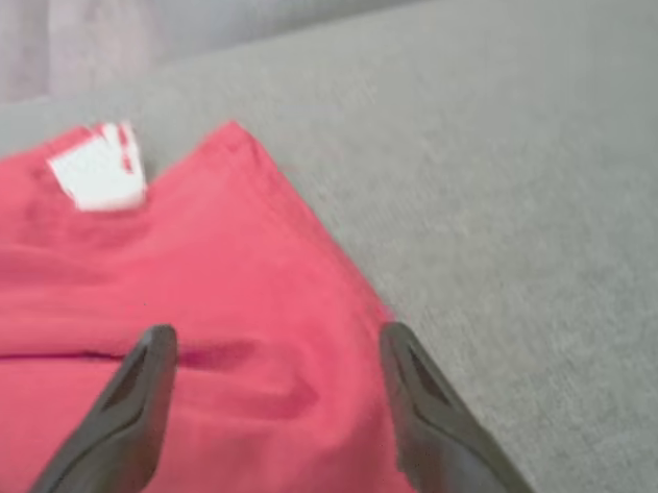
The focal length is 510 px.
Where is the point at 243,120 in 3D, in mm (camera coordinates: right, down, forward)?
(-42, -61, 253)

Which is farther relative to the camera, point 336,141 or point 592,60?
point 592,60

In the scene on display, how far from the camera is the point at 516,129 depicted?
228mm

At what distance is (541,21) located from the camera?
0.30m

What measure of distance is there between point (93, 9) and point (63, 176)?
52.46 inches

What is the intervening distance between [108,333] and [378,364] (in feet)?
0.23

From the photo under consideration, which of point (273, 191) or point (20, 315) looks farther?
point (273, 191)

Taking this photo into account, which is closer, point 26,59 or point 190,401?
point 190,401

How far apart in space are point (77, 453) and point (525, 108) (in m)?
0.23

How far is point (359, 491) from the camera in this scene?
11.1cm

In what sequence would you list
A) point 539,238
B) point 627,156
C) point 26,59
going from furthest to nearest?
point 26,59 → point 627,156 → point 539,238

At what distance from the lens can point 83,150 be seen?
21.9 cm

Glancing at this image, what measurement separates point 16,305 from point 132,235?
0.06 meters

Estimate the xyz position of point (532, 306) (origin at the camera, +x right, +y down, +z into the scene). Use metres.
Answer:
(0.064, 0.020, 0.167)

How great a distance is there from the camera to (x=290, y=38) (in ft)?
1.04

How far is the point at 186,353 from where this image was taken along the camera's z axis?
0.414ft

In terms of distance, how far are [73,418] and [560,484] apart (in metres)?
0.12

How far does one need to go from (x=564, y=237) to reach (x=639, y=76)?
11.5cm

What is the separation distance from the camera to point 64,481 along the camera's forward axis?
0.210 ft

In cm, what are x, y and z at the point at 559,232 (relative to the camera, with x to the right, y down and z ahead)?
(8.0, -0.4, 18.7)

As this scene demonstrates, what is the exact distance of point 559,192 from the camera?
0.20m

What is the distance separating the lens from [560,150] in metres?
0.22

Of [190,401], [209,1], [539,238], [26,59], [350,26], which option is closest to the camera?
[190,401]
